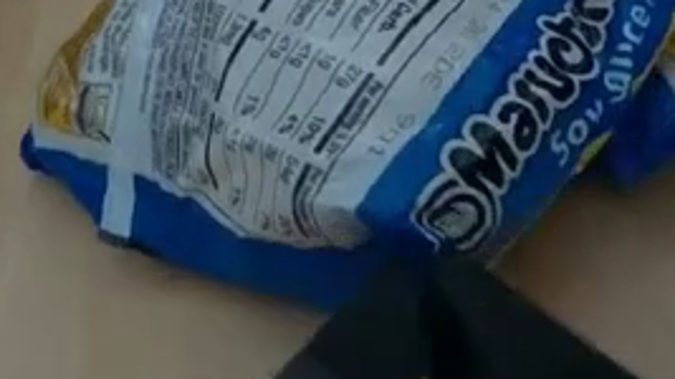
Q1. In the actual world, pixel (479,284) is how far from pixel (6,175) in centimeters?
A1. 12.6 centimetres

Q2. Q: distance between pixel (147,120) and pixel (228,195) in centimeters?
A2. 2.1 centimetres

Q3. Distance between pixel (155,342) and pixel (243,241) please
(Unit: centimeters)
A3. 2.5 centimetres

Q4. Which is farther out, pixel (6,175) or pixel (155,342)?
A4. Pixel (6,175)

